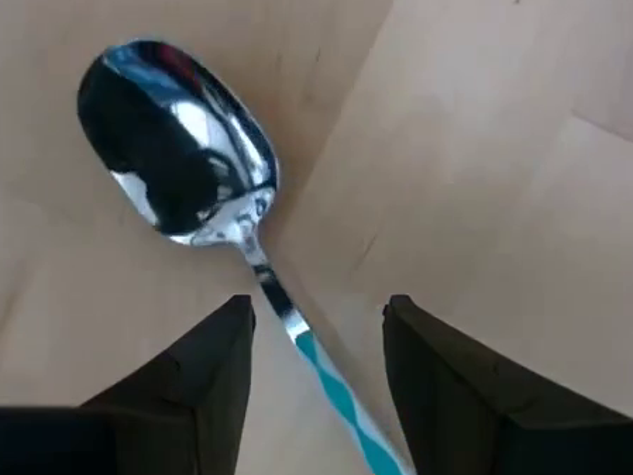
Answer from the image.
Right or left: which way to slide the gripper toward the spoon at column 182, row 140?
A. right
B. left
B. left
